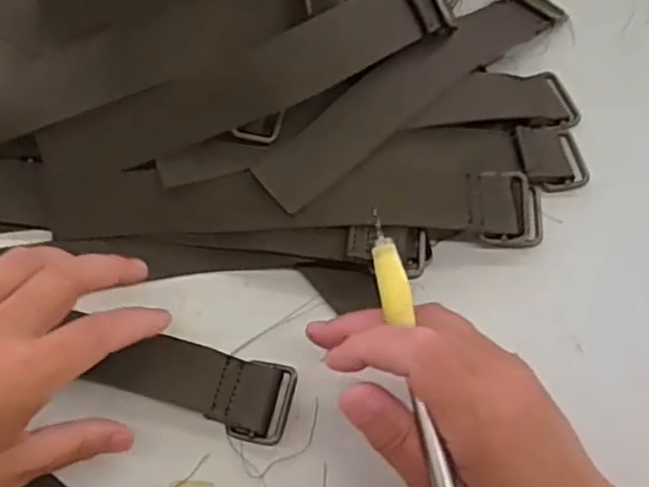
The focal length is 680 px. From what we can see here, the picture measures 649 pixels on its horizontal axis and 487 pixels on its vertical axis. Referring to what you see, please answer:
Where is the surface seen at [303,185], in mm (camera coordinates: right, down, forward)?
(-14, -30, 380)

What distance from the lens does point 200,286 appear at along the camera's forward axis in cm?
37.6

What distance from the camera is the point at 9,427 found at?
0.26 meters

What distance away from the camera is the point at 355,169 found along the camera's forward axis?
0.38 m

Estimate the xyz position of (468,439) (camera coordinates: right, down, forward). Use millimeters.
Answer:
(54, 76, 265)

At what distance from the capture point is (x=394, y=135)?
39.8cm

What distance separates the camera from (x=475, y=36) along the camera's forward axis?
449 millimetres

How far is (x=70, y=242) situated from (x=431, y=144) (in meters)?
0.21

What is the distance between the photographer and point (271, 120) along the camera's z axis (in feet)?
1.25

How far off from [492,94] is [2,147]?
29.3 cm

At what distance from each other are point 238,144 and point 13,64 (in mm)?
129

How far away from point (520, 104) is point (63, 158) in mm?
278

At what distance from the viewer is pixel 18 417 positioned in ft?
0.85

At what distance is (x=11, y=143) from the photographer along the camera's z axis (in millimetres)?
367

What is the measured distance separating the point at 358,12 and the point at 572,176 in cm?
16.3

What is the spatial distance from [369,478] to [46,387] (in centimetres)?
16.5

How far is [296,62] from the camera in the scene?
0.37m

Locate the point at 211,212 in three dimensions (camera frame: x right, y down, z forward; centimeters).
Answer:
(-6.5, -1.6, 37.7)
